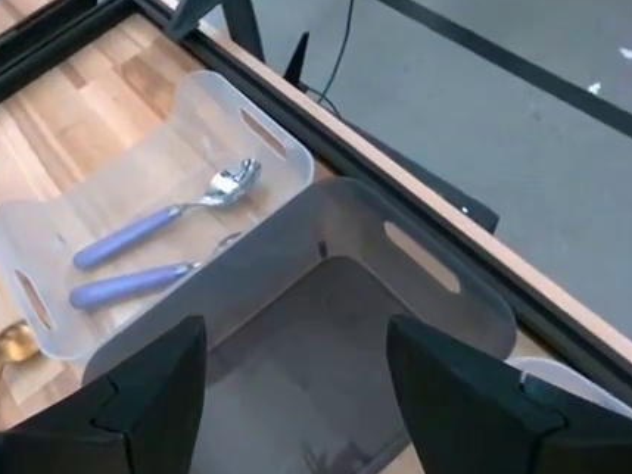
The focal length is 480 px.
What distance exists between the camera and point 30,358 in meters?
0.33

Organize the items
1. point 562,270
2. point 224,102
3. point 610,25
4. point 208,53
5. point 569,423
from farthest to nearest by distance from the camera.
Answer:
point 610,25
point 562,270
point 208,53
point 224,102
point 569,423

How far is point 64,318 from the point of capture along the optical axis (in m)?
0.35

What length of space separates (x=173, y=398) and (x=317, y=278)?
27.1 centimetres

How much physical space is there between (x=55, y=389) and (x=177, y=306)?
0.14 m

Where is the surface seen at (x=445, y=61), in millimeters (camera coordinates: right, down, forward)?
(402, -555, 1582)

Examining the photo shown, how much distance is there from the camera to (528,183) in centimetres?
134.1

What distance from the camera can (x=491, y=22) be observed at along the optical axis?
5.419 ft

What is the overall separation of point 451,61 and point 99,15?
1.30 meters

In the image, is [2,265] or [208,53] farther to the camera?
[208,53]

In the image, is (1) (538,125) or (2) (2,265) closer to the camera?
(2) (2,265)

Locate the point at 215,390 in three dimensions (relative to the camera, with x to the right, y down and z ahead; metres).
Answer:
(-0.067, 0.102, 0.311)

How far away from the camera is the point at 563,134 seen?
1.41 metres

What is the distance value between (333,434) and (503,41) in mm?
1611

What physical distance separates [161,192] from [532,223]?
43.91 inches

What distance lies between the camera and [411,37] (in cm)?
164.7

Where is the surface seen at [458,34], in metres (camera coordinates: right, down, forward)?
(0.458, -0.659, 1.636)

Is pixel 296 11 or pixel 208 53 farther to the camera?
pixel 296 11

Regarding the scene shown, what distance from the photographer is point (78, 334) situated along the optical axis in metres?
0.34

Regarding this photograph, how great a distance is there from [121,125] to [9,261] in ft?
0.63

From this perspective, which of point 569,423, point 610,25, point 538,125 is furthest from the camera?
point 610,25

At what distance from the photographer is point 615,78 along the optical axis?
150.0 centimetres

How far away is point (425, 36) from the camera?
1.65 m
